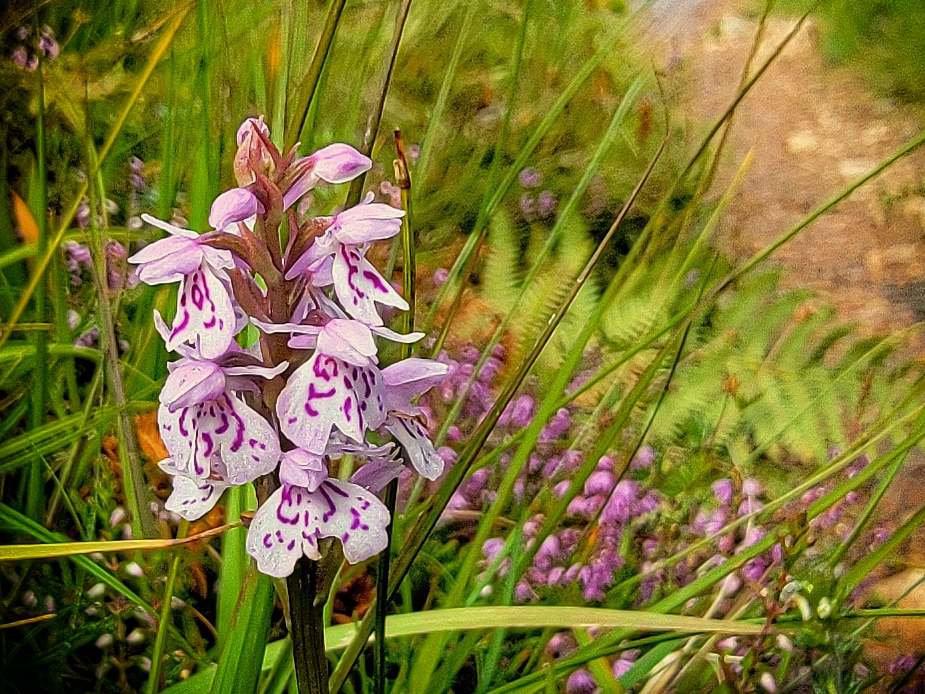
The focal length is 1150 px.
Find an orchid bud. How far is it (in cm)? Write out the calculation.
Position in the image: (325, 170)
Edge pixels: (282, 193), (361, 154)
Size in the image = sqrt((361 - 282)^2 + (193 - 154)^2) = 88 px
True size: about 1.3 cm
Depth = focal length * true size / size in the image = 1150 * 1.3 / 88 = 17.0 cm
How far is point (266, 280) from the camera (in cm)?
16.6
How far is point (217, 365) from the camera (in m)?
0.163
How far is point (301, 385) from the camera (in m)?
0.163
